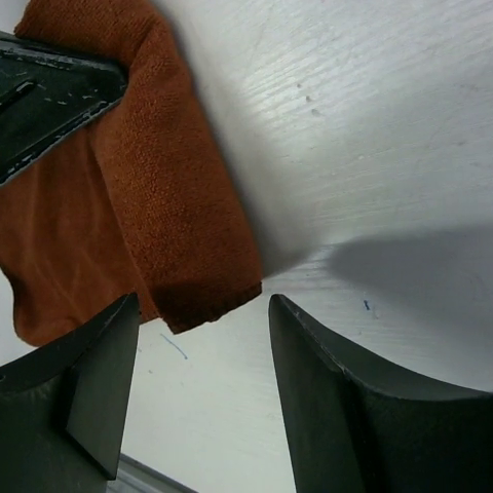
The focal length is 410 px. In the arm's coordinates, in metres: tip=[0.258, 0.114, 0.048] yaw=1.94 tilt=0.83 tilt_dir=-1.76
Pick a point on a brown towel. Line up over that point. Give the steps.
Brown towel: at (129, 210)
Spot straight below the gripper: (219, 291)
Gap right in the picture ≈ -0.039 m
Gap up in the picture ≈ 0.026 m
Picture right, in the arm's axes = (cos(yaw), sin(yaw)) = (cos(1.94), sin(1.94)) = (-0.361, 0.933)
Picture up, in the arm's axes = (-sin(yaw), cos(yaw)) = (-0.933, -0.361)
Move = gap right · picture right + gap up · picture up = -0.039 · (-0.361, 0.933) + 0.026 · (-0.933, -0.361) = (-0.010, -0.046) m
New position = tip + move = (0.258, 0.114) + (-0.010, -0.046) = (0.248, 0.068) m
Distance to move = √((-0.010)² + (-0.046)²) = 0.047 m
Lined up to begin with (within 0.02 m)? 0.047 ≥ 0.02, so no
